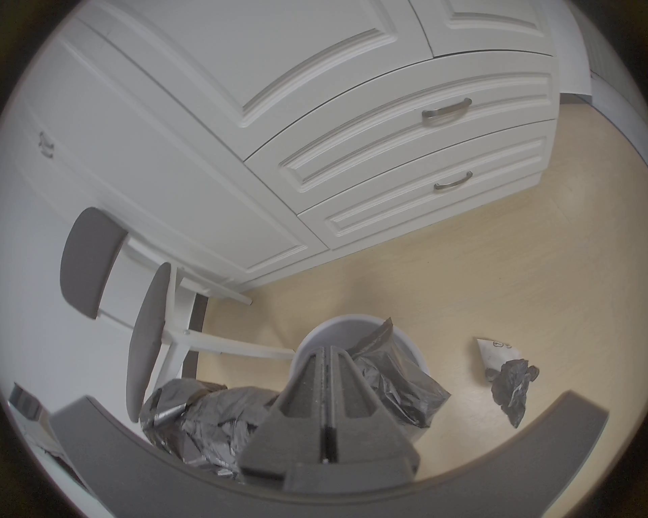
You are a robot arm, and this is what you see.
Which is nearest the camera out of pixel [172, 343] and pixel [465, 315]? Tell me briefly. The nearer one is pixel [172, 343].
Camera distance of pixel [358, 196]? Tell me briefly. The depth is 15.8 inches.
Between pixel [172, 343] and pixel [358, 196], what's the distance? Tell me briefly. Around 20.8 inches, point to point.
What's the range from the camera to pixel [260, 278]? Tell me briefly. Approximately 28.9 inches.
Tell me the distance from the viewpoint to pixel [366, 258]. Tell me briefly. Pixel [366, 258] sits about 23.1 inches away.
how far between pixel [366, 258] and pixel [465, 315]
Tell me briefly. 13.7 inches
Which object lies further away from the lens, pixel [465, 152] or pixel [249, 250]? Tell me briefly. Pixel [249, 250] is the more distant one.
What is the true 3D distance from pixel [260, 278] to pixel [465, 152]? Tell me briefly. That's roughly 32.0 inches.
